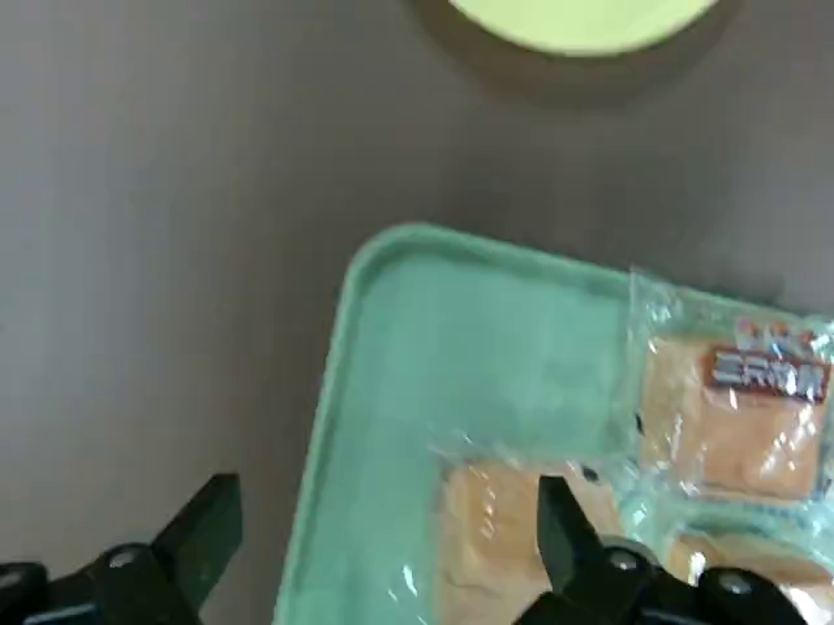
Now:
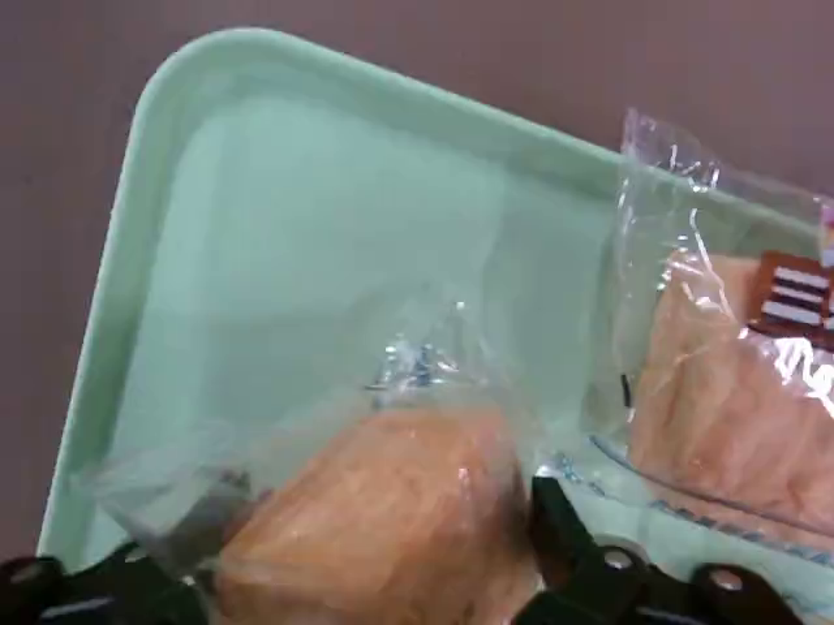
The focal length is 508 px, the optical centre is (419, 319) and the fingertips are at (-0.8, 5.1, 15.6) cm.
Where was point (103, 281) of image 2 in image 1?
[329, 394]
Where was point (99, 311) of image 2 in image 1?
[326, 411]
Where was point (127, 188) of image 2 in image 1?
[343, 334]
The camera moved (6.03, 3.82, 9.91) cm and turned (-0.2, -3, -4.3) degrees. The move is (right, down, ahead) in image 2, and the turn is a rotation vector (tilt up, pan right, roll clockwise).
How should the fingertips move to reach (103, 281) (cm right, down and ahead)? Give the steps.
Match in image 1: (329, 394)
Lens distortion: small
Corrected for the turn = (329, 394) rotated by (0.2, 3, 4.3) degrees = (351, 386)
Shift in x = 351 - 103 = 248 px
Pixels from centre = 351 - 419 = -68 px
Depth = (focal length × move right - pixels from centre × move ahead) / shift = (508 × 6.03 - (-68) × 9.91) / 248 = (3063.24 - (-673.88)) / 248 = 3737.12 / 248 = 15.1 cm
Right of the camera = (x - centre x) × depth / focal length = (103 - 419) × 15.1 / 508 = -9.4 cm
Down from the camera = (y - centre y) × depth / focal length = (281 - 319) × 15.1 / 508 = -1.1 cm
Offset = (right, down, depth) - fingertips = (-9.4, -1.1, 15.1) - (-0.8, 5.1, 15.6) = (-8.6, -6.2, -0.5) cm
If I closed now, would that point be between the fingertips? no
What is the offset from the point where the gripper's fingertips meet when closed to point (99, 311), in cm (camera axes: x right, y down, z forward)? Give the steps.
Match in image 1: (326, 411)
Lens distortion: small
Corrected for the turn = (326, 411) rotated by (0.2, 3, 4.3) degrees = (347, 402)
Shift in x = 347 - 99 = 248 px
Pixels from centre = 347 - 419 = -72 px
Depth = (focal length × move right - pixels from centre × move ahead) / shift = (508 × 6.03 - (-72) × 9.91) / 248 = (3063.24 - (-713.52)) / 248 = 3776.76 / 248 = 15.2 cm
Right of the camera = (x - centre x) × depth / focal length = (99 - 419) × 15.2 / 508 = -9.6 cm
Down from the camera = (y - centre y) × depth / focal length = (311 - 319) × 15.2 / 508 = -0.2 cm
Offset = (right, down, depth) - fingertips = (-9.6, -0.2, 15.2) - (-0.8, 5.1, 15.6) = (-8.8, -5.3, -0.4) cm
If I closed now, would that point be between the fingertips? no
